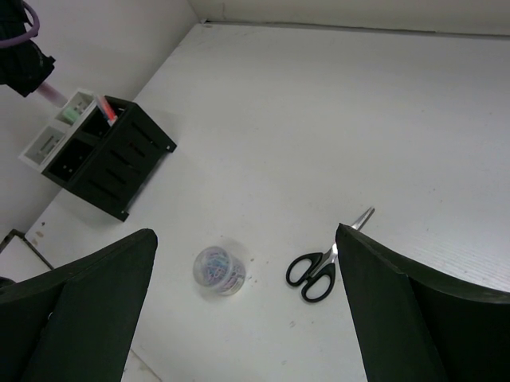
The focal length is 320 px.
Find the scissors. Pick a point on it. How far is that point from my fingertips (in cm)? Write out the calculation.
Where the fingertips would meet: pixel (245, 233), depth: about 14.9 cm
Scissors: pixel (323, 267), depth: about 42.3 cm
Forward = object depth - fingertip depth = 42.3 - 14.9 = 27.4 cm
Right of the fingertips: about 9.5 cm
Down from the fingertips: about 8.0 cm
Total distance = sqrt(forward^2 + right^2 + down^2) = sqrt(27.4^2 + 9.5^2 + 8.0^2) = 30.1 cm
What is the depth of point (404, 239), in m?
0.41
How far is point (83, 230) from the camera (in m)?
0.64
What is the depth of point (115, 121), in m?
0.54
